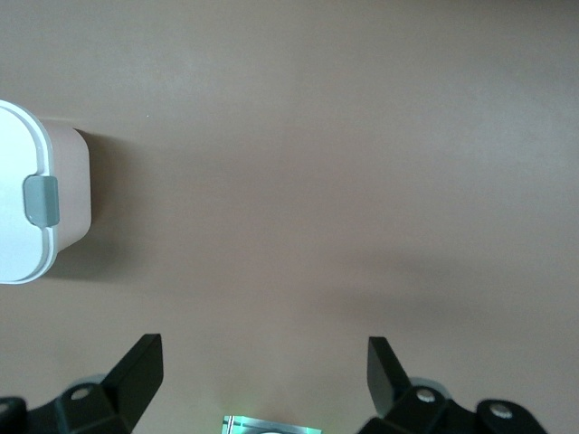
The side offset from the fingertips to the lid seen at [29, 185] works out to 309 mm left.
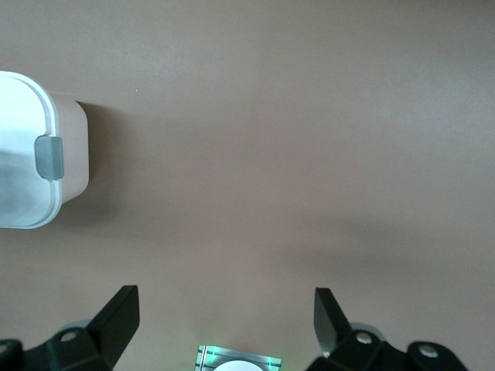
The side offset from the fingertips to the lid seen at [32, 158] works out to 309 mm left.
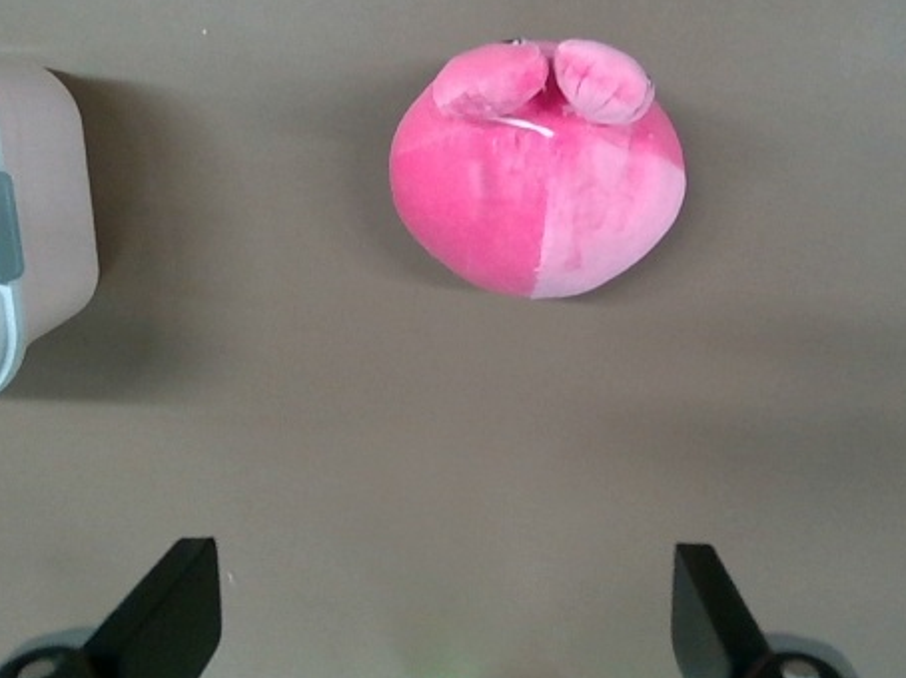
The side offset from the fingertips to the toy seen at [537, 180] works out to 31 mm right.
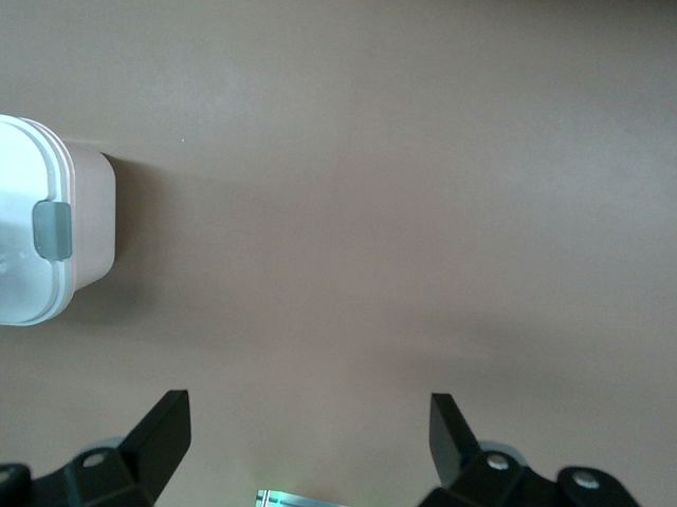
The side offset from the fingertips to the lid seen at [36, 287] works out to 331 mm left.
